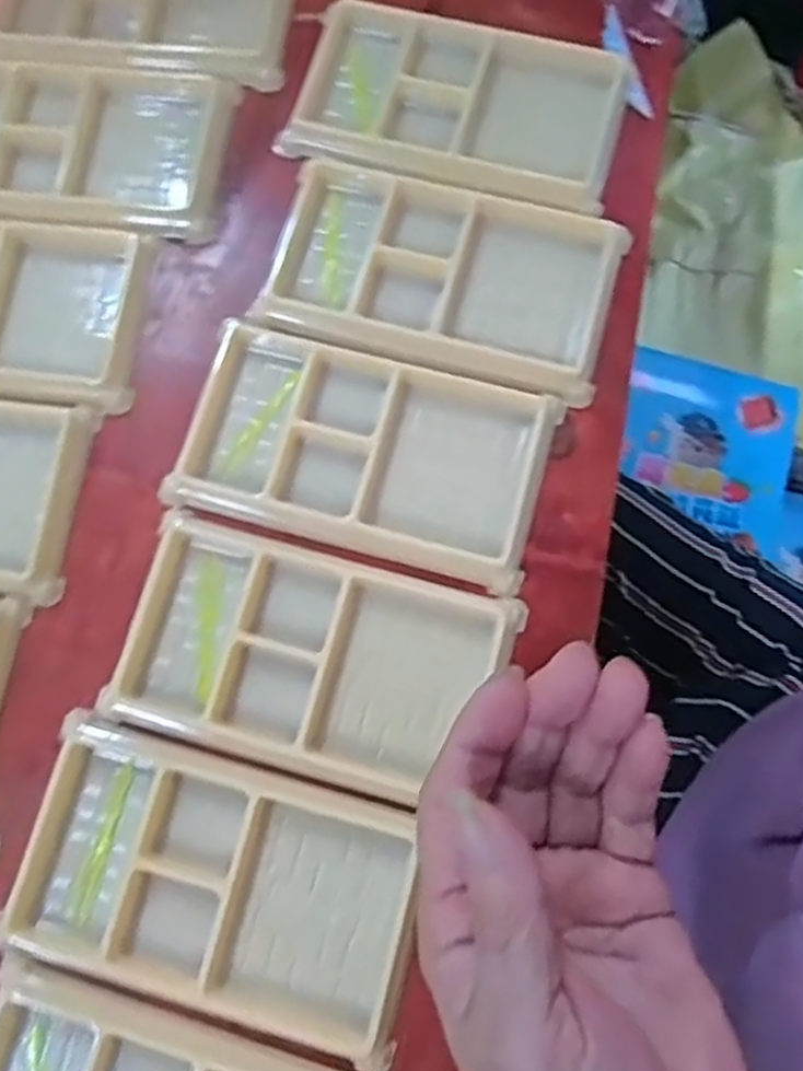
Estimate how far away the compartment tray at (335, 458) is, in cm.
31.1
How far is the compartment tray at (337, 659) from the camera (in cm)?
29.3
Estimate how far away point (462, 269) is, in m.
0.323
